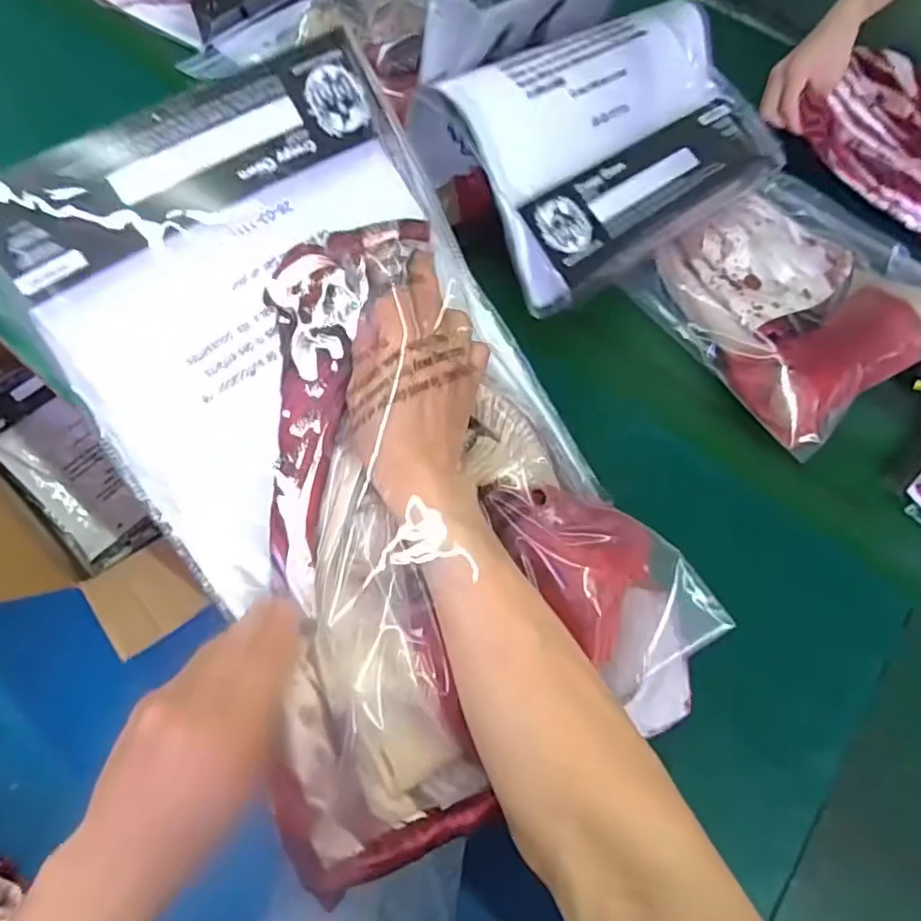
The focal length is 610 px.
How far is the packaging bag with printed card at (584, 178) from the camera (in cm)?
56.2
